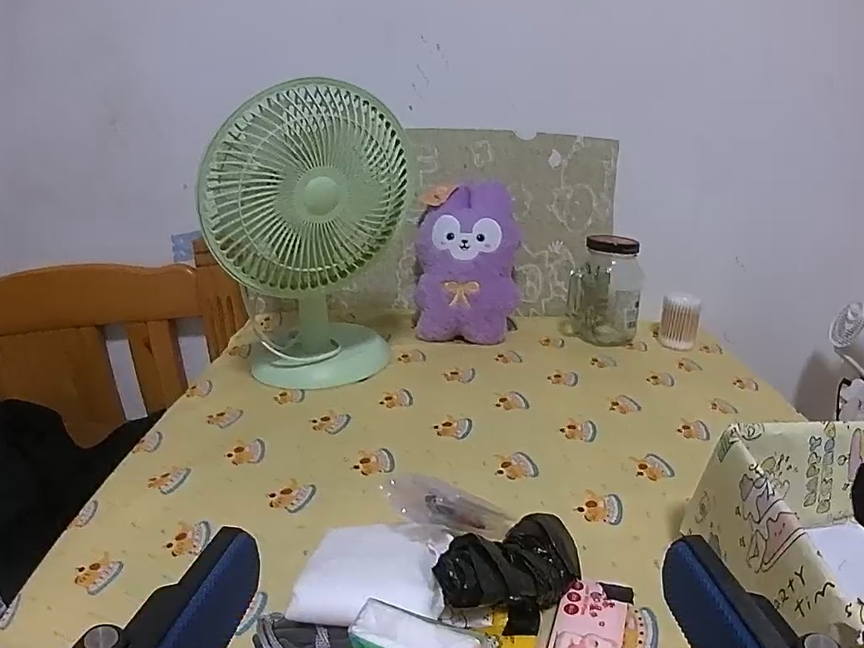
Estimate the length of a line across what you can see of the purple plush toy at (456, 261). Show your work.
True size: about 12.2 cm
Edge pixels: (420, 261), (513, 262)
Apparent size = sqrt((513 - 420)^2 + (262 - 261)^2) = 93 px
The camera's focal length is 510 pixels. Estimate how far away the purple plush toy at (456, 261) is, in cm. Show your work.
Depth = focal length * true size / apparent size = 510 * 12.2 / 93 = 66.9 cm
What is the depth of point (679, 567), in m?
0.102
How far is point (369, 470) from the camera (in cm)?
41.1
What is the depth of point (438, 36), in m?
0.592
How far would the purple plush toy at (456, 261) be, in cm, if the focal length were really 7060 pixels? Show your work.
Depth = focal length * true size / apparent size = 7060 * 12.2 / 93 = 926.2 cm
